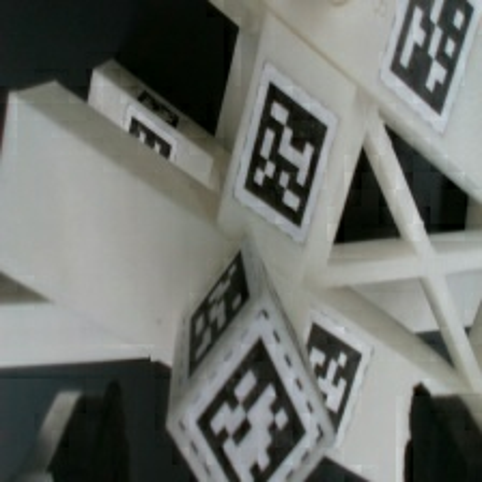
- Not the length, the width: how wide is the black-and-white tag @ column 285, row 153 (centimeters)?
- Approximately 2.5 centimeters.
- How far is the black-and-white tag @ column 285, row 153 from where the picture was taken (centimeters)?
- Approximately 10.5 centimeters.
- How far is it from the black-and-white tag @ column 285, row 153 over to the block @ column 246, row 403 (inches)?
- Approximately 1.8 inches.
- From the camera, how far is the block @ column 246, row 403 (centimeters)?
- Approximately 8.2 centimeters.
